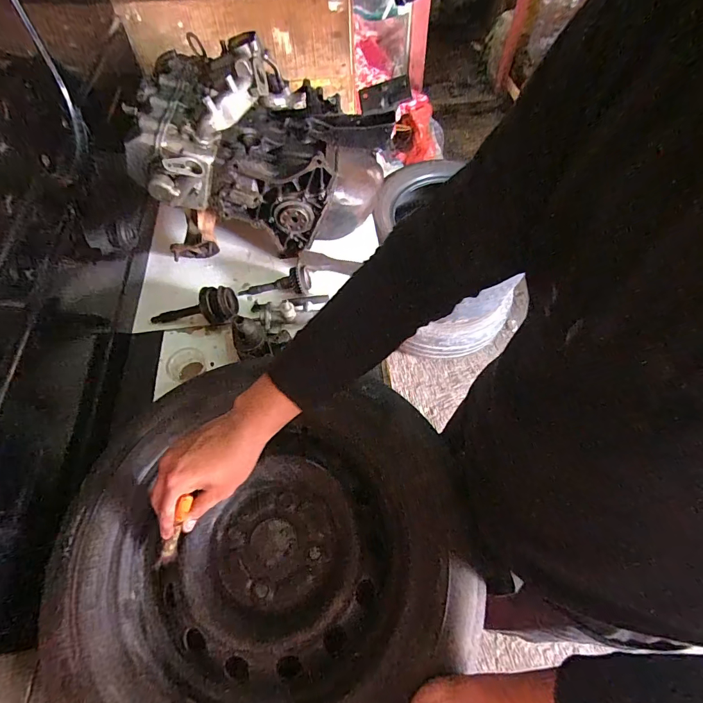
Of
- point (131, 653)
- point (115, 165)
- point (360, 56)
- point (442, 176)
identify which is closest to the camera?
point (131, 653)

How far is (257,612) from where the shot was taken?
1.618ft

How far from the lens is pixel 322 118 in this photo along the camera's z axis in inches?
31.81

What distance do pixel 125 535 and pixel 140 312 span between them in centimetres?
53.0

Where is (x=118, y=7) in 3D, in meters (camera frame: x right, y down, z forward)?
(-0.491, -0.727, 0.837)

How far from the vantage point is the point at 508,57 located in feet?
6.749

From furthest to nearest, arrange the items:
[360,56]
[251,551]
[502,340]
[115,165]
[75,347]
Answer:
[360,56] → [502,340] → [115,165] → [75,347] → [251,551]

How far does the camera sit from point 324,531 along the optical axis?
0.555 metres

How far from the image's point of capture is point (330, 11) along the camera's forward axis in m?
0.907

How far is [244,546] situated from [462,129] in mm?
2370

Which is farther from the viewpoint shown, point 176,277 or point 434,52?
point 434,52

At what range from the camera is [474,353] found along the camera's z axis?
1536 mm

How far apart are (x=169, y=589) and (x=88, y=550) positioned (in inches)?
4.32

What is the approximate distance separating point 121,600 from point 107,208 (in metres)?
0.762

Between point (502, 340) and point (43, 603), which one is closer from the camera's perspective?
point (43, 603)

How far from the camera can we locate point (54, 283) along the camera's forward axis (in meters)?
0.815

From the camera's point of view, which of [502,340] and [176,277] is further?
[502,340]

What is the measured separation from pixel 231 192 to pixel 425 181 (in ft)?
2.537

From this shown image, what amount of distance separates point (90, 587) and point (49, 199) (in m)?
0.714

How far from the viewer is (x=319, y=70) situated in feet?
3.267

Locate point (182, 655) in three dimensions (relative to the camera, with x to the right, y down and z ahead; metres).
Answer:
(-0.199, 0.358, 0.466)

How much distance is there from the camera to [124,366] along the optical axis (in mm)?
786

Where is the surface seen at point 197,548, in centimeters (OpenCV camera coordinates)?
(-20.6, 26.3, 52.8)
